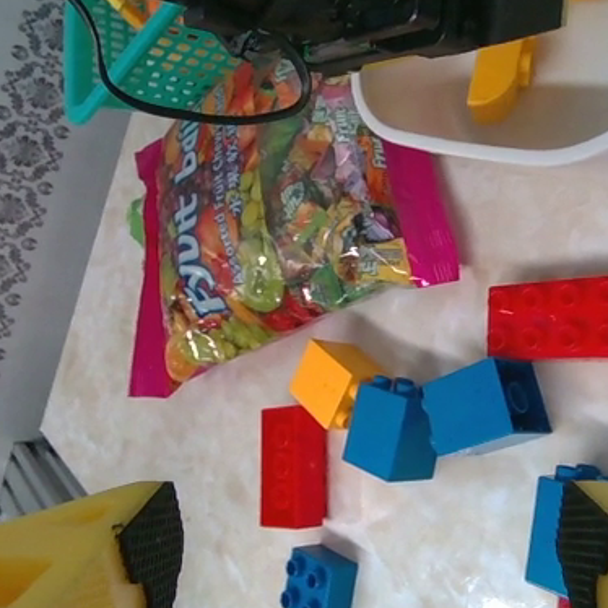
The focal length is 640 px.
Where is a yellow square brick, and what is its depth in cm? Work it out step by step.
Position in the image: (332, 369)
Edge pixels: (308, 412), (355, 347)
Apparent size = sqrt((355 - 308)^2 + (412 - 347)^2) = 80 px
Physical size: about 4.2 cm
Depth = focal length * physical size / apparent size = 640 * 4.2 / 80 = 33.6 cm
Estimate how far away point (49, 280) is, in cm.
67.2
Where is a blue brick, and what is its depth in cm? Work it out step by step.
Position in the image: (322, 577)
Edge pixels: (287, 582), (351, 593)
Apparent size = sqrt((351 - 287)^2 + (593 - 582)^2) = 65 px
Physical size: about 3.4 cm
Depth = focal length * physical size / apparent size = 640 * 3.4 / 65 = 33.5 cm
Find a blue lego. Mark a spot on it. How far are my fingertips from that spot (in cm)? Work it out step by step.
Where the fingertips would meet: at (371, 513), depth: about 9.3 cm
Blue lego: at (387, 442), depth: about 28.7 cm
Forward = object depth - fingertip depth = 28.7 - 9.3 = 19.4 cm
Right of the fingertips: about 0.8 cm
Down from the fingertips: about 4.2 cm
Total distance = sqrt(forward^2 + right^2 + down^2) = sqrt(19.4^2 + 0.8^2 + 4.2^2) = 19.9 cm
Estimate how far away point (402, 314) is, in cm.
33.7
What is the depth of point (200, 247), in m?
0.390
